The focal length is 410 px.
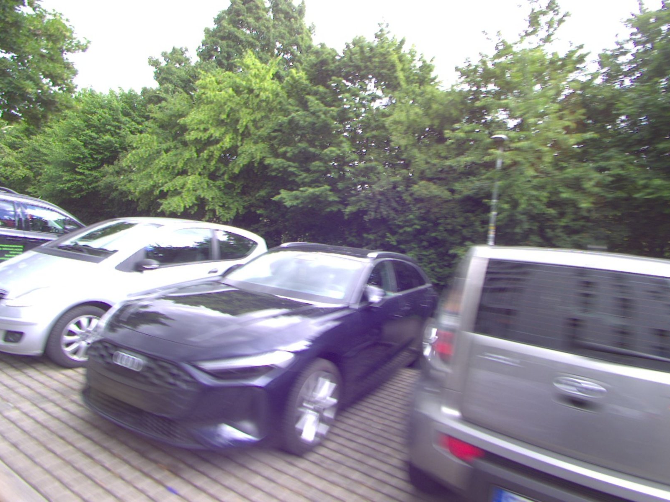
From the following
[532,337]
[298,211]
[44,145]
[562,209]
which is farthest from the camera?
[44,145]

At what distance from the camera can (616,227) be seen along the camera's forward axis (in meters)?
8.11

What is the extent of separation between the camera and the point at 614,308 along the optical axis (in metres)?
1.82

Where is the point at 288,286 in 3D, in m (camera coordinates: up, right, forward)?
(-0.43, -0.57, 5.19)

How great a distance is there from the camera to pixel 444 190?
10.2 meters

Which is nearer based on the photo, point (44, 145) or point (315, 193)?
point (315, 193)

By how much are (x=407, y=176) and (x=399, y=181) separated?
21.0 inches

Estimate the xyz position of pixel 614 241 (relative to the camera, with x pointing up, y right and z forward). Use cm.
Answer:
(18, 563, 814)

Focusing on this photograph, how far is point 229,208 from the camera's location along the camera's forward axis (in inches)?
548

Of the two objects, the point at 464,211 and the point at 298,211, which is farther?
the point at 298,211

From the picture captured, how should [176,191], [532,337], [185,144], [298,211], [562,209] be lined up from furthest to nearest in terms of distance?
[185,144]
[176,191]
[298,211]
[562,209]
[532,337]

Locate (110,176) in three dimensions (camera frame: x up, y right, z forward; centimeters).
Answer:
(320, -999, 1889)

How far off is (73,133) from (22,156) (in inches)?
198

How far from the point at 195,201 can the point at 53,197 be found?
13.1m

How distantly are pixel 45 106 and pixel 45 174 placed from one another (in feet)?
47.3

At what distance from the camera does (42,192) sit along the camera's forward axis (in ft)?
70.8

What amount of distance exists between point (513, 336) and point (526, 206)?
6.66 m

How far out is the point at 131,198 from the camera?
16265mm

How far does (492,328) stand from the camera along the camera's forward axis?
2266 mm

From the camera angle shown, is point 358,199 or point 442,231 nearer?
point 442,231

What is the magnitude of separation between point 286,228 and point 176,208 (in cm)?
364

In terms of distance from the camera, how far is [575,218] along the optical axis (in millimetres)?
8304

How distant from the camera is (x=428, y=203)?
34.5 ft
